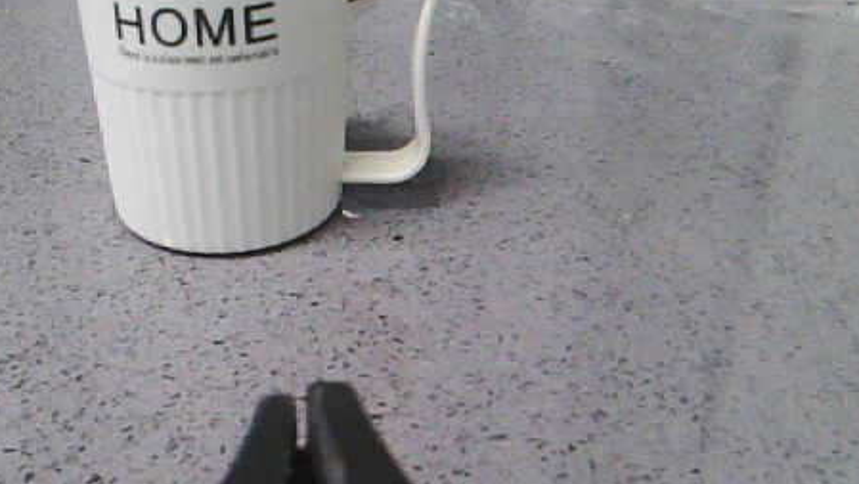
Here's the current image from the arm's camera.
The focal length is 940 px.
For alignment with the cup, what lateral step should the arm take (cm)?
That's 2.4 cm left.

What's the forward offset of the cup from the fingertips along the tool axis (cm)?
Roughly 15.6 cm ahead of the tips.

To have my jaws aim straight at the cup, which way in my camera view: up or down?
Nudge it up.

